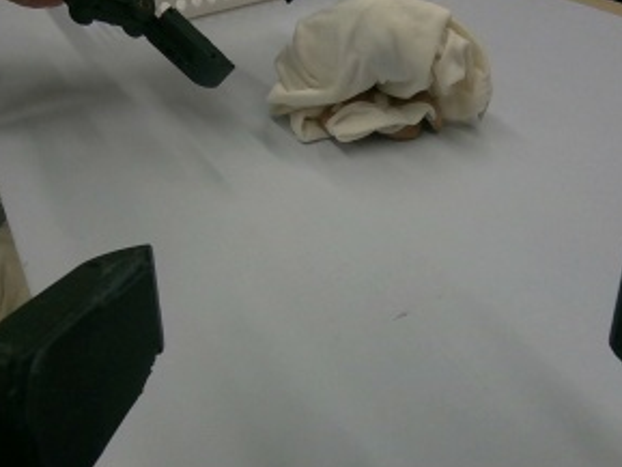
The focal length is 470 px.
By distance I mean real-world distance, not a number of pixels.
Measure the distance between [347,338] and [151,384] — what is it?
76mm

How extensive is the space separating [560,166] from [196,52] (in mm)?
216

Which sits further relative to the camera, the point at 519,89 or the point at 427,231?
the point at 519,89

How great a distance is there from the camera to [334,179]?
0.856 ft

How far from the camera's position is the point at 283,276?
0.699 ft

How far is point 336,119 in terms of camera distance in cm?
27.1

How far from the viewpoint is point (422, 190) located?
25.1 cm

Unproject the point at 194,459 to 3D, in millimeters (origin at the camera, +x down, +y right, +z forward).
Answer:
(76, -39, 158)

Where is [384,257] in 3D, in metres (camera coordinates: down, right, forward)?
(0.011, 0.035, 0.218)

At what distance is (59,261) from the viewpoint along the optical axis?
227 millimetres

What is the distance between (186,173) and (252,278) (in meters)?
0.091

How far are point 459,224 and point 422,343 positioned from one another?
0.073 meters

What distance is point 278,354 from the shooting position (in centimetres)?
18.5

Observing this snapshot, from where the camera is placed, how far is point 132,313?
0.261 feet

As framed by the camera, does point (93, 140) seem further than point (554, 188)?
Yes

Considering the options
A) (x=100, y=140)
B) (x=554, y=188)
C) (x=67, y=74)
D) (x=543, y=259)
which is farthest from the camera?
(x=67, y=74)

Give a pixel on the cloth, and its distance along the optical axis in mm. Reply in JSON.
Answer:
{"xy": [379, 65], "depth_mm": 243}

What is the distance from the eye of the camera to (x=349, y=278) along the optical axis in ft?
0.690
